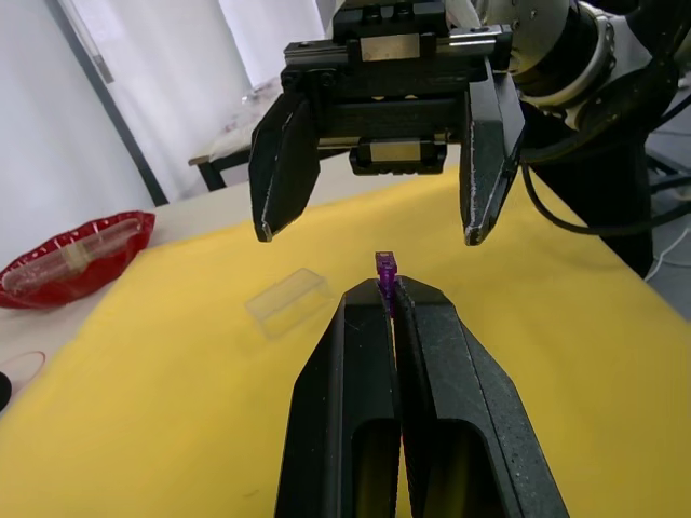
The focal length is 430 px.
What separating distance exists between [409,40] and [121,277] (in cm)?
53.5

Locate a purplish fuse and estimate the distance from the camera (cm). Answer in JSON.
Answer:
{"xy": [384, 266], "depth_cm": 10.4}

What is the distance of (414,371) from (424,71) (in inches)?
4.67

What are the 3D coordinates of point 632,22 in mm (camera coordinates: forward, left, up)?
(268, -181, 147)

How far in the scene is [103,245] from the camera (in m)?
0.622

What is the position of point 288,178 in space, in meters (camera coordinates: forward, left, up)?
(0.142, 0.019, 0.026)

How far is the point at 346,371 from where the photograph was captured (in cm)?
6.5

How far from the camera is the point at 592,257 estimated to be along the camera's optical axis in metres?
0.299

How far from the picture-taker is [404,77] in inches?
6.03

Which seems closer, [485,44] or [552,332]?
[485,44]

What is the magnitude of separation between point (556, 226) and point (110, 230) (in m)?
0.605

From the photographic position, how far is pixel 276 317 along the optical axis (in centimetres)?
35.3

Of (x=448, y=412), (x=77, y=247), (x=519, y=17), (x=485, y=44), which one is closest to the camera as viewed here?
(x=448, y=412)

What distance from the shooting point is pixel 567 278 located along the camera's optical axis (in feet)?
0.954

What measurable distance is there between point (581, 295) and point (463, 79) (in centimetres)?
18.9

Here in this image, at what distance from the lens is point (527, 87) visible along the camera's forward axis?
283mm

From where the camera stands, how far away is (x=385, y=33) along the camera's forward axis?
0.479 feet

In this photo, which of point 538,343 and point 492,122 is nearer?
point 492,122
